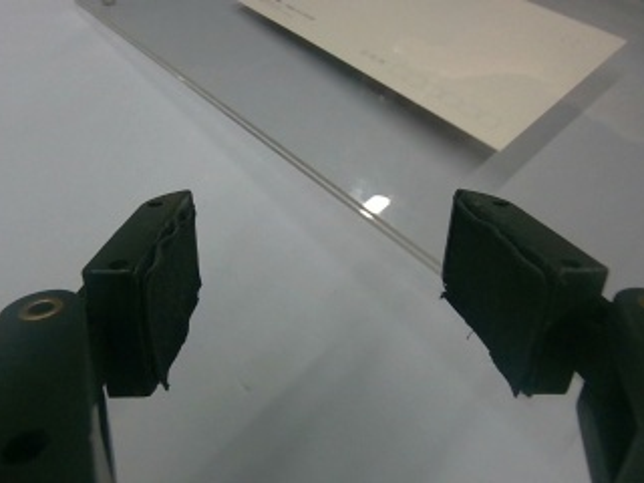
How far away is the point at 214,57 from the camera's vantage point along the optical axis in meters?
0.24

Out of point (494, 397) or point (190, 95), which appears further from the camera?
point (190, 95)

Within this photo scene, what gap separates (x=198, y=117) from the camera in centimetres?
20.9

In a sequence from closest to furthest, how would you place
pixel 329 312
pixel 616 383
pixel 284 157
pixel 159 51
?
pixel 616 383, pixel 329 312, pixel 284 157, pixel 159 51

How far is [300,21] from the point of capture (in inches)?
10.45

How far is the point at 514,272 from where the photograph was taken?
8.4cm

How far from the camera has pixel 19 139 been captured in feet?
0.62

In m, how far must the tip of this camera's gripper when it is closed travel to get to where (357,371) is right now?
0.06

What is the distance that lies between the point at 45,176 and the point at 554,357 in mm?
193

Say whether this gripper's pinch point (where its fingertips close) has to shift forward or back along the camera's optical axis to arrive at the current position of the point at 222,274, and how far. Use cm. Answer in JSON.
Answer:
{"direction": "forward", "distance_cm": 5.2}

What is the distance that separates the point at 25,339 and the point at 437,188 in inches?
6.66

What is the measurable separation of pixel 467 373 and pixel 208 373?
0.281 feet

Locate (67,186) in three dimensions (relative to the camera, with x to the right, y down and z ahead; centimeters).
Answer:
(-10.7, -2.3, 17.6)

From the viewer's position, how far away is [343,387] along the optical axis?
141 millimetres

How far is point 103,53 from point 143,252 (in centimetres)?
20.7

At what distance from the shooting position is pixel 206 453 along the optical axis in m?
0.12

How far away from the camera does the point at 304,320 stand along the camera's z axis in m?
0.15

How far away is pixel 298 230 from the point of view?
0.576 ft

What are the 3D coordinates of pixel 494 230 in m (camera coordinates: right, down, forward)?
(0.034, -0.002, 0.089)

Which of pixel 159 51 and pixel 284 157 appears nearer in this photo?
pixel 284 157

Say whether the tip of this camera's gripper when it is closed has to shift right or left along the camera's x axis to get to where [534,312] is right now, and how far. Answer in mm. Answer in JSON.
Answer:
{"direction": "right", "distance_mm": 40}

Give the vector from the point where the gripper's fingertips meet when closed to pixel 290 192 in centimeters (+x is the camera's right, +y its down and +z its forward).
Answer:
(-1.1, -1.7, 7.9)

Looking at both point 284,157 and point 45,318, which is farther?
point 284,157

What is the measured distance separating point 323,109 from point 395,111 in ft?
0.12

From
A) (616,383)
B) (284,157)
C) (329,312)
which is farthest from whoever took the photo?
(284,157)

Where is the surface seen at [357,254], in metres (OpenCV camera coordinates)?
(0.013, 0.005, 0.172)

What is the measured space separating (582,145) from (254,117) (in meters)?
0.16
